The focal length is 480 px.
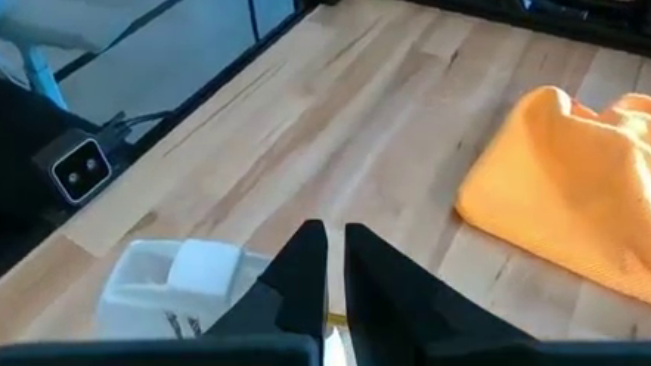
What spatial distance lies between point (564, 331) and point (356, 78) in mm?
295

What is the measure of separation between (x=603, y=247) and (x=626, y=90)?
207 millimetres

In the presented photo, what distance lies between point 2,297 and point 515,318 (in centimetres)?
35.1

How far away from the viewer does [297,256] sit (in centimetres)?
8.6

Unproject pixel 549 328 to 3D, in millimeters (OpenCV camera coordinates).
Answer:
(139, 90, 307)

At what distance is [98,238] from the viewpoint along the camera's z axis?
0.362m

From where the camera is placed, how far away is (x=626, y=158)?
0.341 metres

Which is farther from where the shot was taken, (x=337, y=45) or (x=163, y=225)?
(x=337, y=45)

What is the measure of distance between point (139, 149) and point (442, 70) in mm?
311

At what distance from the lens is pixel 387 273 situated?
0.079 metres

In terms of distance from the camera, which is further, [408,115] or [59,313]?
[408,115]

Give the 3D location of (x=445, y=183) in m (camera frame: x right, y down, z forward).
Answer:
(0.096, 0.000, 0.390)

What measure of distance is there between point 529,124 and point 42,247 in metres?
0.398

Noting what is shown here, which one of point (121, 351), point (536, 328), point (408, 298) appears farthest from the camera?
point (536, 328)

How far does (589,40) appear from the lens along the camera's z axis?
1.662 feet

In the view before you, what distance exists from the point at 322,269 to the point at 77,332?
29.2 cm

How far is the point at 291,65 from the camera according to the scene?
50.9cm

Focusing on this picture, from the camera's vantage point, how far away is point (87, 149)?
0.371m

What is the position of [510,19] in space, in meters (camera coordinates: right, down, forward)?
(0.207, -0.184, 0.538)

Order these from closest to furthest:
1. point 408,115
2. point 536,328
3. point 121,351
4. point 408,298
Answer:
1. point 121,351
2. point 408,298
3. point 536,328
4. point 408,115

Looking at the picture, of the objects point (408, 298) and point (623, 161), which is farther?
point (623, 161)

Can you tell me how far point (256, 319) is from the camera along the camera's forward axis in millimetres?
64

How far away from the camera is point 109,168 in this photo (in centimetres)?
39.5
